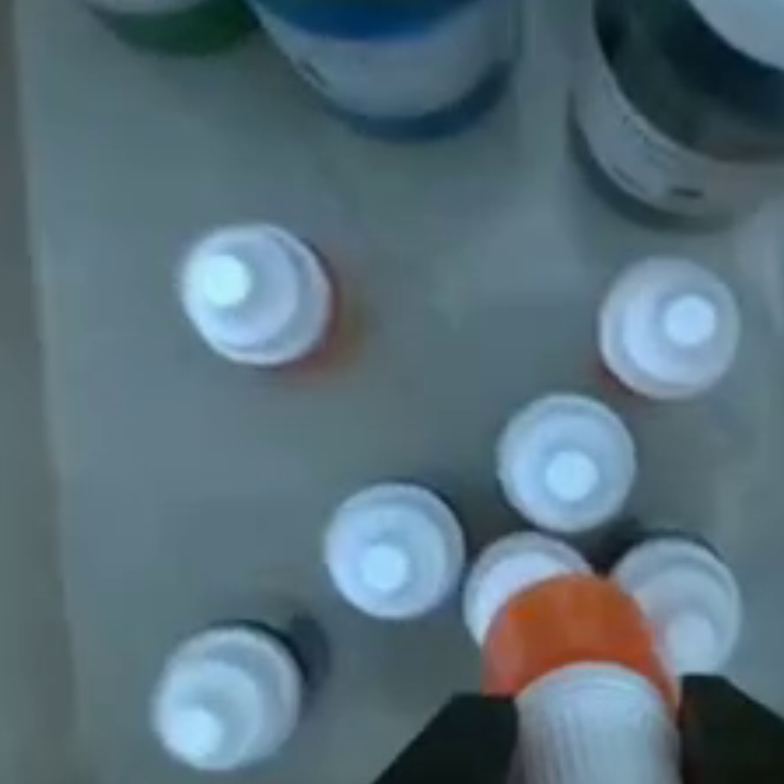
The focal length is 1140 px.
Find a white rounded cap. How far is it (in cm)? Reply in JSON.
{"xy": [390, 537], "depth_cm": 13.7}
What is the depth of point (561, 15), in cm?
16.7
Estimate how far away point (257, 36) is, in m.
0.169
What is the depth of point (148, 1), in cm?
13.8
